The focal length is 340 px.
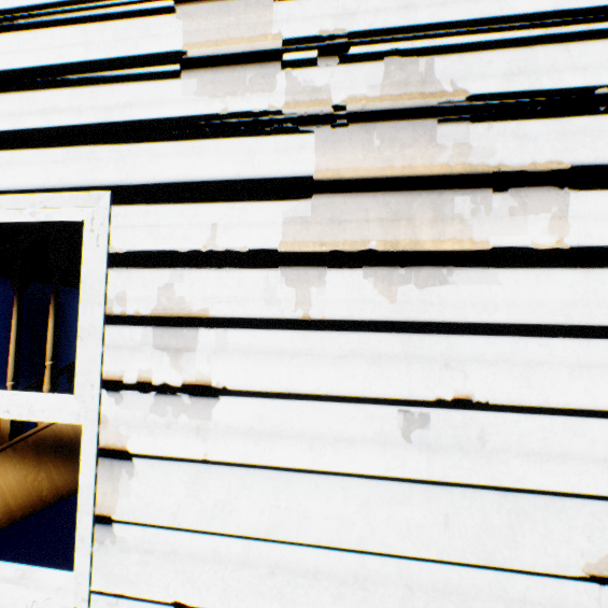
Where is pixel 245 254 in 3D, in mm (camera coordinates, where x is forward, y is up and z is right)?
(1165, 167, -200)

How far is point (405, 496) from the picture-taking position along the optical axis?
1.05 metres

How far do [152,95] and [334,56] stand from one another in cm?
66

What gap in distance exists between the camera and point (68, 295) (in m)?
10.7

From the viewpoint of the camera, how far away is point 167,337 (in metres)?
1.18

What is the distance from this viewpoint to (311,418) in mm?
1096

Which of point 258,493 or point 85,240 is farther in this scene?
point 85,240

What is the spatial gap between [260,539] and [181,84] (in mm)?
1584

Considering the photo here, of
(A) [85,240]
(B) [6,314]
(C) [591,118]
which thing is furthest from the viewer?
(B) [6,314]

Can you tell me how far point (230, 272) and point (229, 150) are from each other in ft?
1.41

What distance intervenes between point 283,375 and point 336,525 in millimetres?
492

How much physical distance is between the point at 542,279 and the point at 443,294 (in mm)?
282

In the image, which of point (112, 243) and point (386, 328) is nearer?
point (386, 328)

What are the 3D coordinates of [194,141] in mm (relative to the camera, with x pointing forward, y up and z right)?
(1219, 574, -392)

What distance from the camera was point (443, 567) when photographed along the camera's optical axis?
1017mm

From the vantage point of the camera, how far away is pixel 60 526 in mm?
3390

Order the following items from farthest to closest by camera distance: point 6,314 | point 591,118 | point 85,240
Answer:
point 6,314 → point 85,240 → point 591,118

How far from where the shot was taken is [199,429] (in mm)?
1137

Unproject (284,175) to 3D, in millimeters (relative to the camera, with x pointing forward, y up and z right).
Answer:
(1169, 430, -69)

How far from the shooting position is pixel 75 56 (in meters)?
1.31

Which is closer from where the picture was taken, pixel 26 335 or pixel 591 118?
pixel 591 118

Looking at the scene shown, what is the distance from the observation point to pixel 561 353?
3.37 feet

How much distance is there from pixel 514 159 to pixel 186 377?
4.11ft
